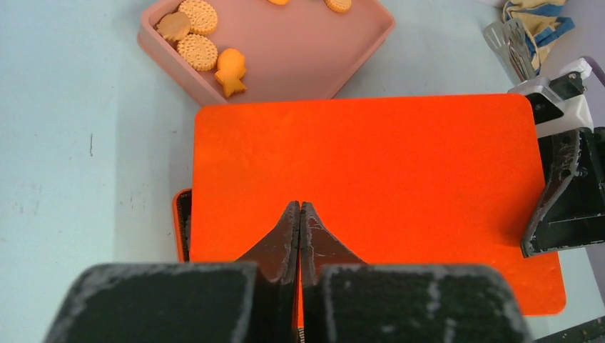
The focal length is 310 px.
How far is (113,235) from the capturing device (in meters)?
0.307

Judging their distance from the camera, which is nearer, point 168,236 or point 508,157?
point 508,157

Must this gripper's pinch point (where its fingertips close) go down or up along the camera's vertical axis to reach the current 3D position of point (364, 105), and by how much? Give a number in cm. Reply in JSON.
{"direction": "up", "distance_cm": 7.8}

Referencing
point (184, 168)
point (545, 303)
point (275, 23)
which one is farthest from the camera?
point (275, 23)

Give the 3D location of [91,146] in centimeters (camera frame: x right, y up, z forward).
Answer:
(-22.4, 2.8, 32.0)

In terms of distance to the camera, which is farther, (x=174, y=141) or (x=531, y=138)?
(x=174, y=141)

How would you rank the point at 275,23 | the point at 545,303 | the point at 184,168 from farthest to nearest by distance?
the point at 275,23 → the point at 184,168 → the point at 545,303

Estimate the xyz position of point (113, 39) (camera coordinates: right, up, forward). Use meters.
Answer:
(-0.225, 0.156, 0.356)

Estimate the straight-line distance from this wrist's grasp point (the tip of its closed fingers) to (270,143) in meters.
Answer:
0.131

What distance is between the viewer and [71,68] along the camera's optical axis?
13.02 inches

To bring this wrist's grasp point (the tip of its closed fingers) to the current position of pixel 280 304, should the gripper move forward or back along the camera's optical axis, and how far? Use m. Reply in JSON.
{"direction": "back", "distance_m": 0.100}

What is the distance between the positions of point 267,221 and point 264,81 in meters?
0.225

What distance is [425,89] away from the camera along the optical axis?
55.2 cm

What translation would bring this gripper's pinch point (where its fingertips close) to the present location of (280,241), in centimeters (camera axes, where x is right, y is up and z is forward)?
(-0.6, -0.4, -5.4)

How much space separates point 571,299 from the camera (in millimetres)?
563

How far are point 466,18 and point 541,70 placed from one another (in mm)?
258

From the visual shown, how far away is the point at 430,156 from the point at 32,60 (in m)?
0.412

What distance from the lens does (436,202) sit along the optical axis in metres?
0.260

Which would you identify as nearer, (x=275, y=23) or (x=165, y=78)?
(x=165, y=78)

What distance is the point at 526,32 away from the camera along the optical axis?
2.272 feet

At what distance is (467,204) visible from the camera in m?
0.260

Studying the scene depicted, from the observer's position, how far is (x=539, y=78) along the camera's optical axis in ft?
0.963

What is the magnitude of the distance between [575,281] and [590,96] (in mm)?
393

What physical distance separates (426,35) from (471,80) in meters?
0.130

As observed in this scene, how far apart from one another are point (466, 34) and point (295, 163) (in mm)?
595

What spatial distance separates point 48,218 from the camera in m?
0.289

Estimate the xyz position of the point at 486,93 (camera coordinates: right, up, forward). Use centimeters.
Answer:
(37.3, 16.2, 62.4)
